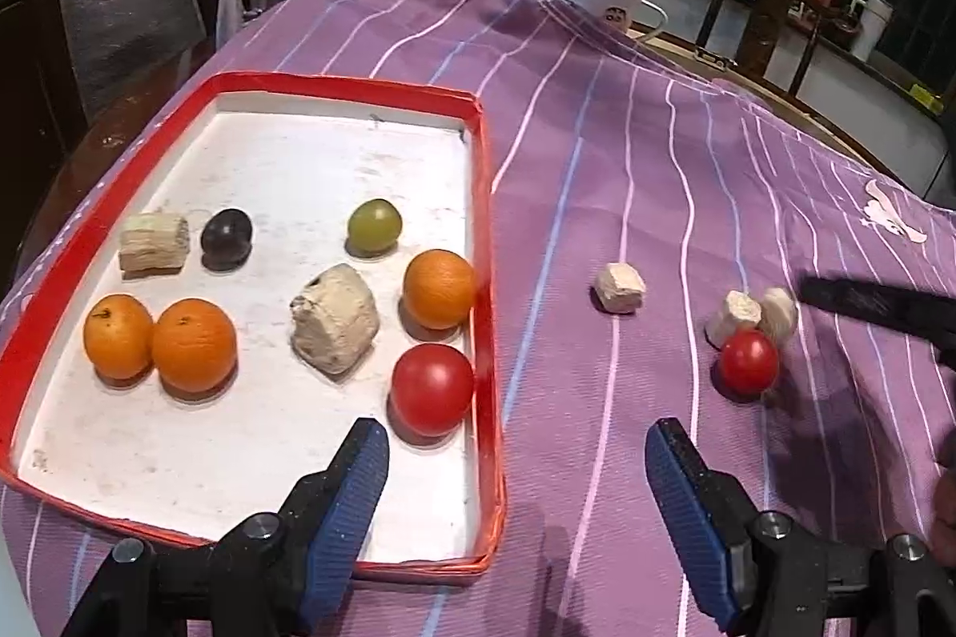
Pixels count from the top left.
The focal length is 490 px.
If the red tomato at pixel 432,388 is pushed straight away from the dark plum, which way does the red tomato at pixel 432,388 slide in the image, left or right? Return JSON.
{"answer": "right"}
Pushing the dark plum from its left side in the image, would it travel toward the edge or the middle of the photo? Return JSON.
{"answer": "the middle"}
